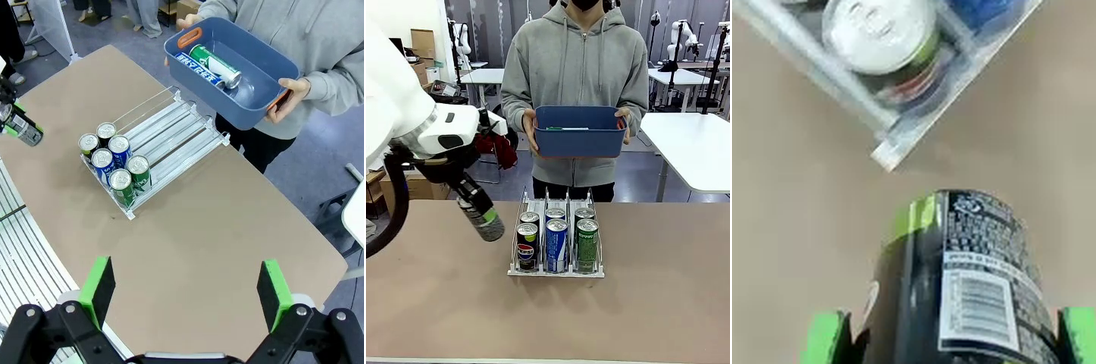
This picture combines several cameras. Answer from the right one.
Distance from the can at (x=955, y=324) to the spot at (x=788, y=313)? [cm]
Straight-line distance, the spot at (x=788, y=313) to the can at (x=955, y=324): 32.4 cm.
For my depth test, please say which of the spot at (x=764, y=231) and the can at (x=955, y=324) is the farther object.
Depth comparison of the spot at (x=764, y=231) and the can at (x=955, y=324): the farther is the spot at (x=764, y=231).
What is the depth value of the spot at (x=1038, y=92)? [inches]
The spot at (x=1038, y=92) is at a depth of 16.5 in.
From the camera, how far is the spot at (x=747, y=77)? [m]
The distance from the camera to the spot at (x=747, y=77) is 0.446 m.
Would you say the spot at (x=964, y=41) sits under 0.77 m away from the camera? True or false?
True.
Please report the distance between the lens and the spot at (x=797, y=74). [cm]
The spot at (x=797, y=74) has a depth from the camera of 44.2 cm.
